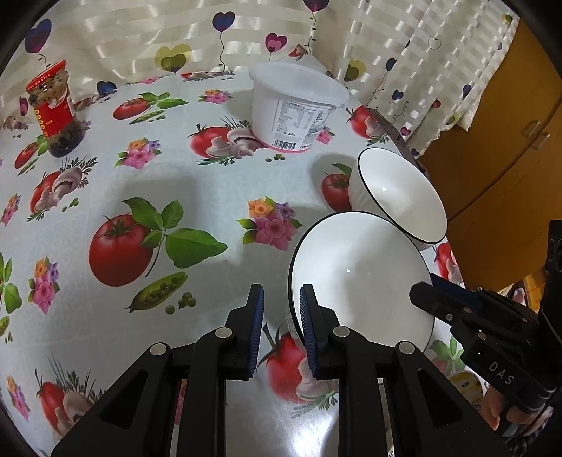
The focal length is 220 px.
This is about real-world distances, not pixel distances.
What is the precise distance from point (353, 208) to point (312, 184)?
0.064 m

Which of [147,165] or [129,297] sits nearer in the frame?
[129,297]

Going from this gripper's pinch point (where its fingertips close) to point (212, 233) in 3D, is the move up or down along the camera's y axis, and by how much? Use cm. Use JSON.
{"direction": "up", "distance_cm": 3.7}

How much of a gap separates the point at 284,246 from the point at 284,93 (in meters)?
0.146

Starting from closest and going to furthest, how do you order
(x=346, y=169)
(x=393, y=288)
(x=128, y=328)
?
(x=128, y=328), (x=393, y=288), (x=346, y=169)

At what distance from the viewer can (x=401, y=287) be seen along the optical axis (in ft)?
0.513

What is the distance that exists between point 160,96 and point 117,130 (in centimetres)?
10.7

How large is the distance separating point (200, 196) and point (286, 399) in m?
0.193

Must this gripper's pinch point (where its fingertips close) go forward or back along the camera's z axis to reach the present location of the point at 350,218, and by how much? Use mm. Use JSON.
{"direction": "forward", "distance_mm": 19}

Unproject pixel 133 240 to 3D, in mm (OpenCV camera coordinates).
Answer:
(-127, 4, 158)

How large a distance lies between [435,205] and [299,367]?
21.9 cm

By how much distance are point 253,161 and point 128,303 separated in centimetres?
19.2

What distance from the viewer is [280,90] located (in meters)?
0.173

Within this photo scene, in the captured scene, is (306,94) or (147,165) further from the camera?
(147,165)

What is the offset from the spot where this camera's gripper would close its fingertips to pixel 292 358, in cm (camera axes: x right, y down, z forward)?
(1.0, 6.0, 1.7)

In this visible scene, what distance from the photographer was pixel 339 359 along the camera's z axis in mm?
67

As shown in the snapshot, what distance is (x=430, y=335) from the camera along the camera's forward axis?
0.372ft

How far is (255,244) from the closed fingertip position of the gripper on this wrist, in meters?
0.065

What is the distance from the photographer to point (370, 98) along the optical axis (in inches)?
19.23

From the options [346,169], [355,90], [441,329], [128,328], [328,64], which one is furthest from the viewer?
[355,90]

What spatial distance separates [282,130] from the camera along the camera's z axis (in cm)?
22.2

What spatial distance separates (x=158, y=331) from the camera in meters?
0.132

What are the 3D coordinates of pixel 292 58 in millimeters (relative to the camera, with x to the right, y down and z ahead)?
(27, -383, 349)

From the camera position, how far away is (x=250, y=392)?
0.420 ft

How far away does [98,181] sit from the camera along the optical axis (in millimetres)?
172

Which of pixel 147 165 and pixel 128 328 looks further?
pixel 147 165

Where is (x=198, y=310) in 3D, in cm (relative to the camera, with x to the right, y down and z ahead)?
(-6.1, 5.7, 14.8)
